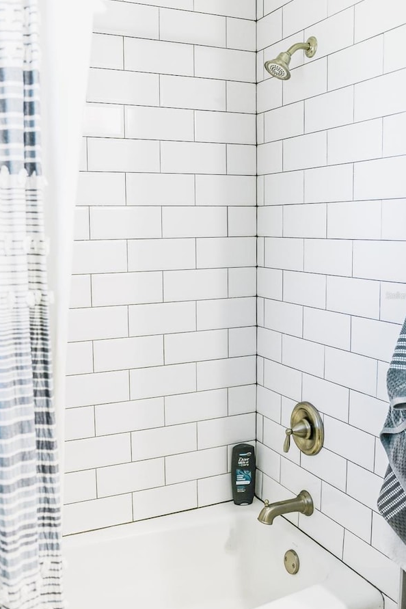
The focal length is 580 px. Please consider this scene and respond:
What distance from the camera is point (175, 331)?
1873mm

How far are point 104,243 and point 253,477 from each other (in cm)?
94

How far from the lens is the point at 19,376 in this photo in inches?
42.1

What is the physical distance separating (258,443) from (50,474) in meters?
1.05

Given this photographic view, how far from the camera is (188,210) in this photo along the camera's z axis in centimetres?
185

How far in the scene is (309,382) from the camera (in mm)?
1709

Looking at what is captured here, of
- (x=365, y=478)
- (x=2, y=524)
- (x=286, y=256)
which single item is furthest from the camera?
(x=286, y=256)

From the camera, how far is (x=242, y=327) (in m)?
1.98

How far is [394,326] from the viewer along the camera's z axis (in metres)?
1.37

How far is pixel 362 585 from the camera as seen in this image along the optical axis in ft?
4.92

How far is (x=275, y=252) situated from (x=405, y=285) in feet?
1.94

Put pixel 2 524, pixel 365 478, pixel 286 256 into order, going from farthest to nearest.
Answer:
1. pixel 286 256
2. pixel 365 478
3. pixel 2 524

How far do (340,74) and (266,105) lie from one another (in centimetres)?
39

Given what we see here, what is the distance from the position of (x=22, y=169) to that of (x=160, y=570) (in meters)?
1.39

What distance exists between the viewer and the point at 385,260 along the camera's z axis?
4.57 feet

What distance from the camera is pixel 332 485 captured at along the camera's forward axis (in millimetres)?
1625

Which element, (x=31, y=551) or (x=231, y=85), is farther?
(x=231, y=85)

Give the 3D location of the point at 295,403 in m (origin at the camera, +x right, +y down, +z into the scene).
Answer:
(0.29, 0.31, 1.79)

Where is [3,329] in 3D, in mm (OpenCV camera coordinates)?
(-362, 46, 1045)

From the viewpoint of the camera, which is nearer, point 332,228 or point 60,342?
point 60,342

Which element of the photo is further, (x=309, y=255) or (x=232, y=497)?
(x=232, y=497)

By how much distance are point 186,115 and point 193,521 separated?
1311mm

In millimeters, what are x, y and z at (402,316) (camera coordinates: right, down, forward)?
(465, 29, 1346)
